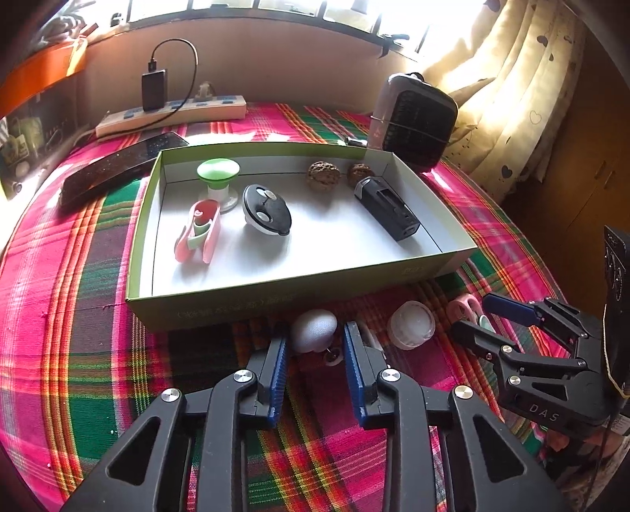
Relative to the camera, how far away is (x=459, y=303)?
0.499ft

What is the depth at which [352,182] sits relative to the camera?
228mm

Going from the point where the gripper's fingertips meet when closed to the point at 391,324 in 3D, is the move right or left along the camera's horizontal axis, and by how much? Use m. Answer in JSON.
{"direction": "right", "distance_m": 0.047}

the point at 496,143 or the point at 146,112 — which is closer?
the point at 146,112

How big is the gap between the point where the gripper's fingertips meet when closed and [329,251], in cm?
6.6

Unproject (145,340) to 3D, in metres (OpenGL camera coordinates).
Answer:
(-0.094, -0.040, -0.106)

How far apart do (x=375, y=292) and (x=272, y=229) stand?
7.9 cm

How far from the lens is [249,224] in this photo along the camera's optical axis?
173 mm

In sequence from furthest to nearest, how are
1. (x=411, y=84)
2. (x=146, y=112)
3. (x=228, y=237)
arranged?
(x=146, y=112)
(x=411, y=84)
(x=228, y=237)

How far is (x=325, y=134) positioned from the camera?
336 millimetres

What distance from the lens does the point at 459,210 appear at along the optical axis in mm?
286

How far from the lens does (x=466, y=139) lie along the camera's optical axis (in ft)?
1.959

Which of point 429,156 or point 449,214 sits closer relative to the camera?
point 449,214

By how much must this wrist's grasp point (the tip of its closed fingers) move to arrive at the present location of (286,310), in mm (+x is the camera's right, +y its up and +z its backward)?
(-16, 11, -4)

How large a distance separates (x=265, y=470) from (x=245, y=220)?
0.163 metres

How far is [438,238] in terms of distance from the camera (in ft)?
0.692

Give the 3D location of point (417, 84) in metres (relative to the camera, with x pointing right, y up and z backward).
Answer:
(0.126, 0.227, -0.217)

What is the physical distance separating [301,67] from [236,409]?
0.579 metres

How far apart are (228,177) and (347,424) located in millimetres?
172

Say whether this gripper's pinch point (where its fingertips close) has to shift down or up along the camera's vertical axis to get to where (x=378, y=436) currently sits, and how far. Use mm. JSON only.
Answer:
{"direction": "down", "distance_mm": 55}

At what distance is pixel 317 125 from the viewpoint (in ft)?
1.185

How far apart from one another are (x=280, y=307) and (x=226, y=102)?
1.133ft

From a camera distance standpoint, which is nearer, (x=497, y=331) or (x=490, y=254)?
(x=497, y=331)

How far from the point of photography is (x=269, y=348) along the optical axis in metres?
0.098

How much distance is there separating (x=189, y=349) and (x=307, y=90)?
0.552m

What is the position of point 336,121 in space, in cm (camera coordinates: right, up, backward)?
(4.1, 28.1, -40.4)

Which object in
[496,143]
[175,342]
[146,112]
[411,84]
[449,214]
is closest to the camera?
[175,342]
